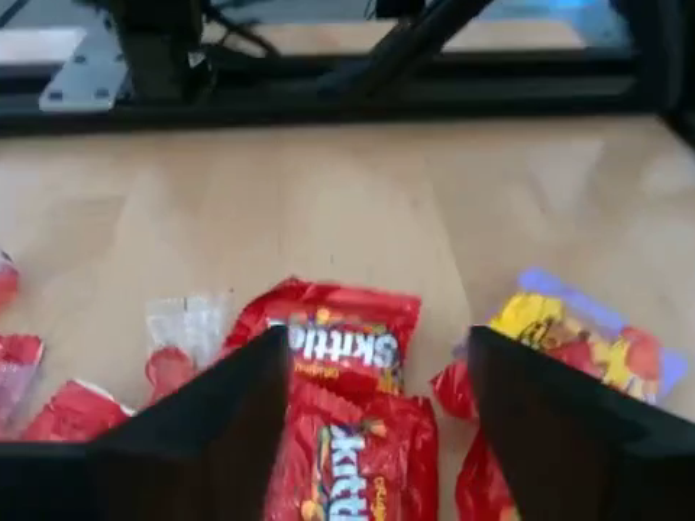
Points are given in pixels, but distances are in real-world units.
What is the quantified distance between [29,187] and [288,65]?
7.43 inches

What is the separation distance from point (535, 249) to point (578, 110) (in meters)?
0.15

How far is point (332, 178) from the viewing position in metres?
0.29

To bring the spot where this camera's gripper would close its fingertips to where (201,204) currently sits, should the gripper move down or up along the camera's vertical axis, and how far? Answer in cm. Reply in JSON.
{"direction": "up", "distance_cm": 5.3}

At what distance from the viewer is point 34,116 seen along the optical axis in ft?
1.03

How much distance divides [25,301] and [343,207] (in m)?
0.17

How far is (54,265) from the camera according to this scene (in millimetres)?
246

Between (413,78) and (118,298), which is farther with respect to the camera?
(413,78)

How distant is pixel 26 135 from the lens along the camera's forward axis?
0.32 m

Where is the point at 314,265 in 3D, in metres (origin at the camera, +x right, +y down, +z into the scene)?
(-0.017, 0.003, 0.246)

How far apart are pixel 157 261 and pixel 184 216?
3.5cm

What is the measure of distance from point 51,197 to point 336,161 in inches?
6.94

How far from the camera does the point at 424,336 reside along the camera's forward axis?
218 millimetres

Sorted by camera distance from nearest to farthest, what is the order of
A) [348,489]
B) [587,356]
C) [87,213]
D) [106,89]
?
[348,489], [587,356], [87,213], [106,89]

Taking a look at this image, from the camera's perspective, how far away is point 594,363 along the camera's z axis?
0.19m

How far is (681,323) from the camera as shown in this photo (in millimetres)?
224

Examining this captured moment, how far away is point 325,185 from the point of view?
0.946 ft

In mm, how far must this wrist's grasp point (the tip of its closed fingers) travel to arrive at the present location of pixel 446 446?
96

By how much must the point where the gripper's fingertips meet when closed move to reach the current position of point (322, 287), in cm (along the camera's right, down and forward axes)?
(-2.1, -0.7, 11.3)

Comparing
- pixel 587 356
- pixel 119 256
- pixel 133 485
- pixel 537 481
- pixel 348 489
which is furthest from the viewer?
pixel 119 256

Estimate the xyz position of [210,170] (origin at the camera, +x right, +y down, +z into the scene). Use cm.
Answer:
(-8.7, -5.8, 29.9)

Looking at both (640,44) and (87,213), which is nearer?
(87,213)

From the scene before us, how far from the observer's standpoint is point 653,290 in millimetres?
237

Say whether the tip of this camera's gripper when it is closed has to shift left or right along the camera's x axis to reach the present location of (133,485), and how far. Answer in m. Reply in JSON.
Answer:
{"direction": "left", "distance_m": 0.029}

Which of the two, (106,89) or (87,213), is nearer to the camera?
(87,213)

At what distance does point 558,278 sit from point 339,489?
15.3cm

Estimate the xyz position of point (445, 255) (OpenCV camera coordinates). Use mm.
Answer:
(52, -3, 251)
